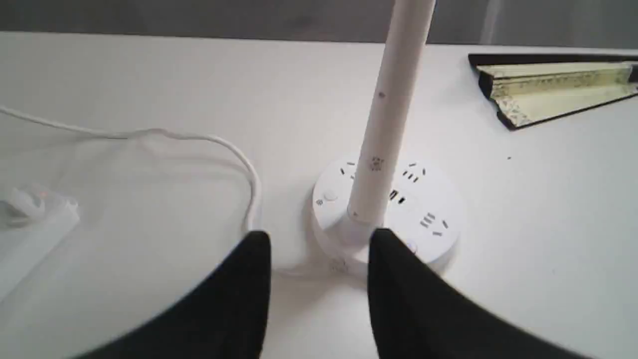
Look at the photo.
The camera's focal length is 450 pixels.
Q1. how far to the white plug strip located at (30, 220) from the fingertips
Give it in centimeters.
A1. roughly 39 centimetres

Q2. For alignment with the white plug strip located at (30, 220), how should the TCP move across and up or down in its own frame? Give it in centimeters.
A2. left by 25 centimetres / down by 13 centimetres

